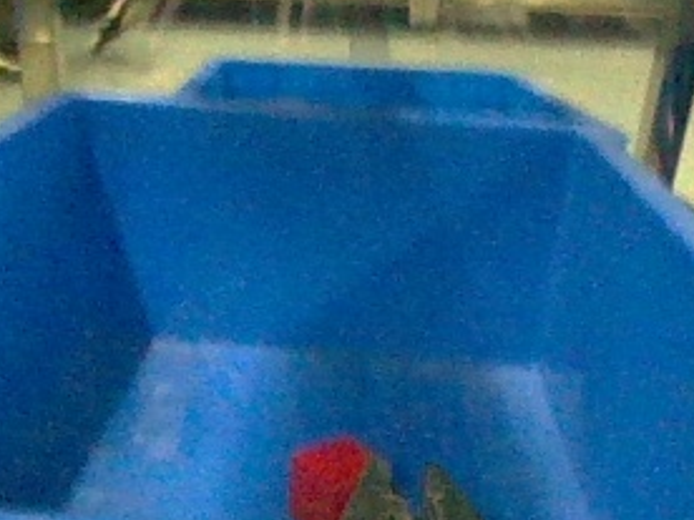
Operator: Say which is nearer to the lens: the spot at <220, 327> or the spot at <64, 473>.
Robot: the spot at <64, 473>
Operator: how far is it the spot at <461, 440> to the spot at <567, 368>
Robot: ~3 in
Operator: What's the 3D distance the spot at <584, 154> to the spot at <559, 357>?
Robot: ~5 in
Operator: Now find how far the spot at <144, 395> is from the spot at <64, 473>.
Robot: ~4 in
